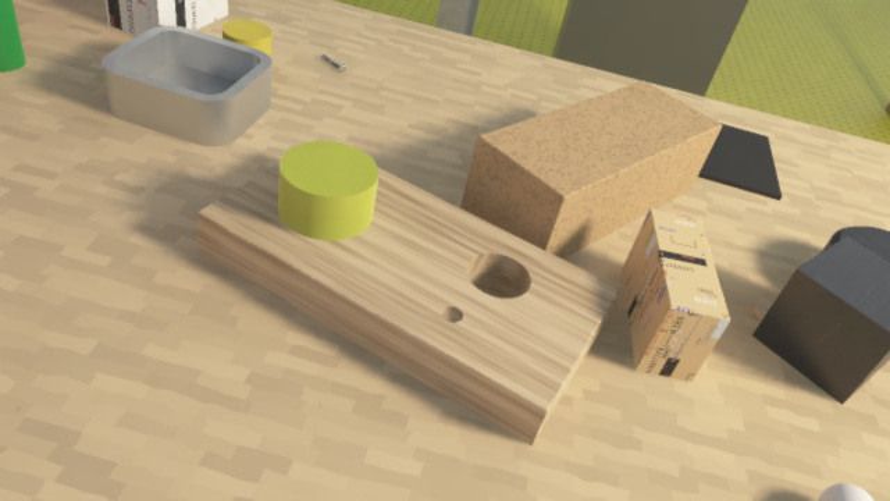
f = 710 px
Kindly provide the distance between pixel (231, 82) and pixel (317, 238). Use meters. 0.22
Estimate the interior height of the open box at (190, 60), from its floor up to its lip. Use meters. 0.03
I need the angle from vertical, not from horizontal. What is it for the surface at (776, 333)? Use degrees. 0
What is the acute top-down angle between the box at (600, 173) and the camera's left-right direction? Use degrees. 42
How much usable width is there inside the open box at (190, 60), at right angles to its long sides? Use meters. 0.07
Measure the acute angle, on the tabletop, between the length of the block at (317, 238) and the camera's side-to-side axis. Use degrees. 30
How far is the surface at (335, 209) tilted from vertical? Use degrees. 0
